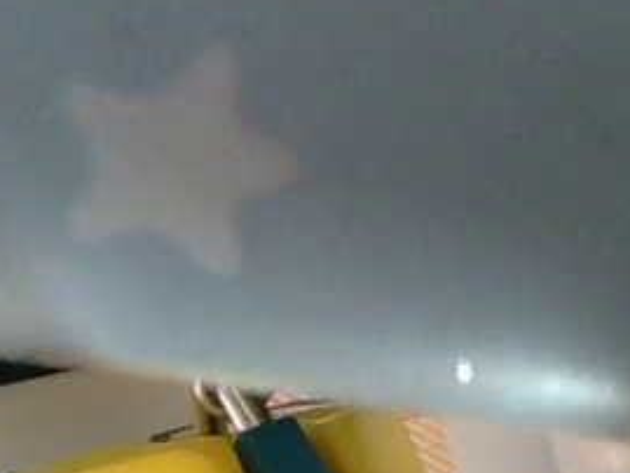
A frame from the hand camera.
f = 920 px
Comparing point column 401, row 443 with point column 148, row 413, the nearer to the camera is point column 401, row 443.
From the viewpoint of this photo, point column 464, row 439 is 73 cm away.
Point column 195, row 455 sits 10 cm from the camera.
The estimated distance from point column 148, row 413 to point column 401, row 443 is 6 cm.
